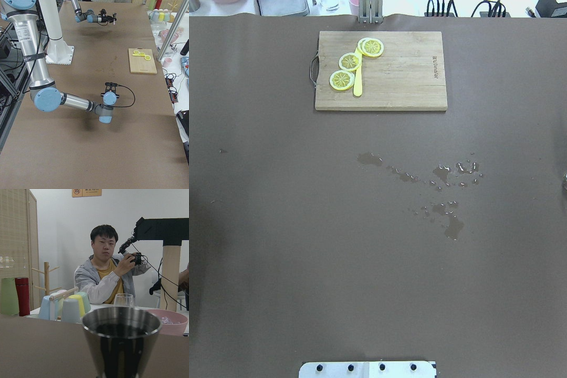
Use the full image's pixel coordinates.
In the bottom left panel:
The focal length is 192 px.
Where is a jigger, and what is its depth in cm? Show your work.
Position in the image: (121, 349)
Opposite edges: (88, 344), (154, 344)
Apparent size = 154 − 88 = 66 px
True size ≈ 4.4 cm
Distance from the camera = focal length × true size ÷ apparent size = 192 × 4.4 ÷ 66 = 12.8 cm
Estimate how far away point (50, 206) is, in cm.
255.9
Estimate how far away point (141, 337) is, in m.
0.12
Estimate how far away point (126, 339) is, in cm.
11.7
